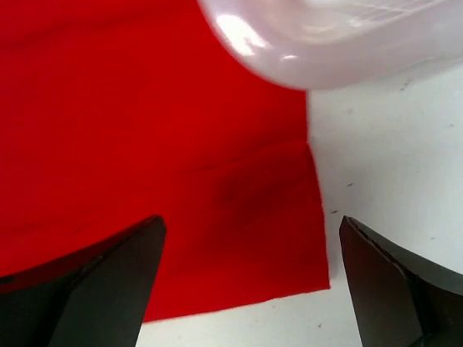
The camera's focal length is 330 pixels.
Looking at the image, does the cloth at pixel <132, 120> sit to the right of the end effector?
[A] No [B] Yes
[A]
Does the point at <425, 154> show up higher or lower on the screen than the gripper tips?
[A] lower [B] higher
[B]
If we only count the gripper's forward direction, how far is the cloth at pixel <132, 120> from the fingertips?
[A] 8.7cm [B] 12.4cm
[A]
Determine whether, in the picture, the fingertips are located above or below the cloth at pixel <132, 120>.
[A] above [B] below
[B]
